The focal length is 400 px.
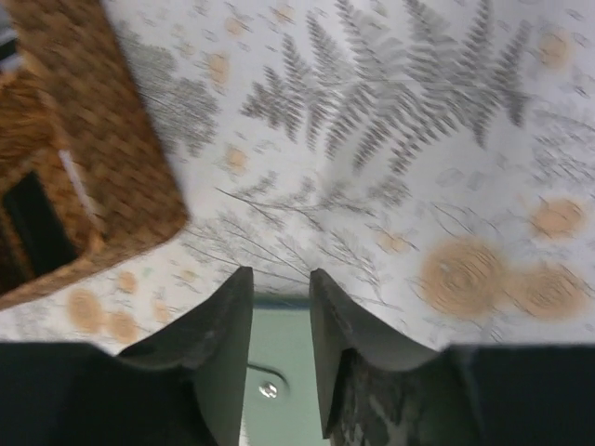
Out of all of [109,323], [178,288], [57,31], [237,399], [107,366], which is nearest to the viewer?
[107,366]

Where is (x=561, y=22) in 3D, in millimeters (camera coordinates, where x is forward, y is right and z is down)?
(193, 124, -94)

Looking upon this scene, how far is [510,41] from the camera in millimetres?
201

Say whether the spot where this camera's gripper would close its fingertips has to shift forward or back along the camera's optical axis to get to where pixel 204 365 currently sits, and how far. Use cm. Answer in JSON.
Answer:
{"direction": "back", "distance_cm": 8.3}

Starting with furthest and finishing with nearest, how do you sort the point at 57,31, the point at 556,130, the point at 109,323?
the point at 109,323 → the point at 57,31 → the point at 556,130

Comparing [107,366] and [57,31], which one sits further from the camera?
[57,31]

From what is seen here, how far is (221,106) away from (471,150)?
15.1 centimetres

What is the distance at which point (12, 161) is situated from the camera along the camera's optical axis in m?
0.311

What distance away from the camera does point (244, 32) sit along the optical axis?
244 mm

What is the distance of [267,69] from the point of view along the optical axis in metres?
0.243

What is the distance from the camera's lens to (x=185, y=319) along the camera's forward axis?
9.4cm

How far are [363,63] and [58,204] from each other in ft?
0.840

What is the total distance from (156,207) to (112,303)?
0.115 meters

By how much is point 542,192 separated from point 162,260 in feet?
0.796

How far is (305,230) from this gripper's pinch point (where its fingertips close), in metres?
0.104

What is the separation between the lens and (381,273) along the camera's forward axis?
24.0cm

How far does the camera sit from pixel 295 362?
0.818ft

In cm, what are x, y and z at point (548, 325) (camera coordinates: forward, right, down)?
(21.5, 13.2, 5.4)

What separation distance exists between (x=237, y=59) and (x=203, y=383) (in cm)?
22.4

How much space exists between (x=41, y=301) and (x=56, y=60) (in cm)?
22.2

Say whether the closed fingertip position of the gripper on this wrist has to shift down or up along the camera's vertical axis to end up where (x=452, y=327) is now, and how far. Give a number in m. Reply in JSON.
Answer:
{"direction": "down", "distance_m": 0.040}

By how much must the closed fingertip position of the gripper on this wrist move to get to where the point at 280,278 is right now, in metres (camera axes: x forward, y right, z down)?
(0.113, -0.005, 0.016)

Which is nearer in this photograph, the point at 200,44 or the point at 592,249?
the point at 592,249

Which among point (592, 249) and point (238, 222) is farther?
point (238, 222)

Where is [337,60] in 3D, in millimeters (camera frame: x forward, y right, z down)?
(229, 22, -92)

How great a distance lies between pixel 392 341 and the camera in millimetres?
81

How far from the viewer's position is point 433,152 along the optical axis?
0.722 ft
